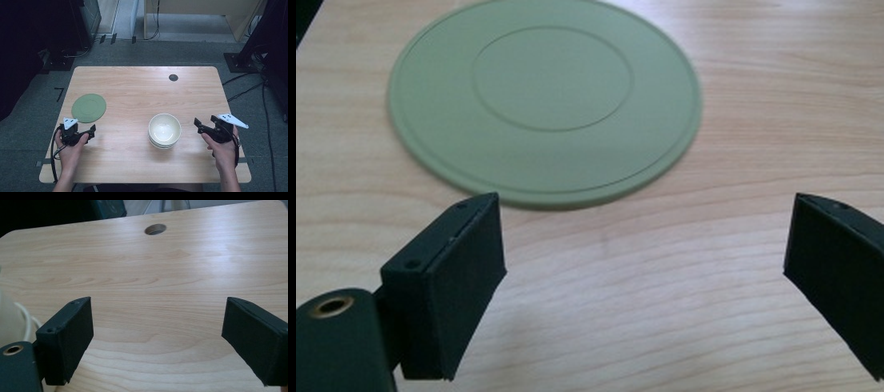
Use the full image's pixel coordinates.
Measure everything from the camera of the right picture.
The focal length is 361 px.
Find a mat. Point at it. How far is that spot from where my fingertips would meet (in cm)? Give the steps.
Where the fingertips would meet: at (646, 213), depth ≈ 11.2 cm
Mat: at (544, 97), depth ≈ 17.8 cm
Ahead = object depth - fingertip depth = 17.8 - 11.2 = 6.6 cm
Right of the fingertips ≈ -4.4 cm
Down from the fingertips ≈ -5.3 cm
Straight-line distance = √(ahead² + right² + down²) = √(6.6² + (-4.4)² + (-5.3)²) = 9.5 cm
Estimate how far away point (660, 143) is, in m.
0.169
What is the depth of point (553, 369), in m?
0.117
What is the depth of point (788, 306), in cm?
13.7
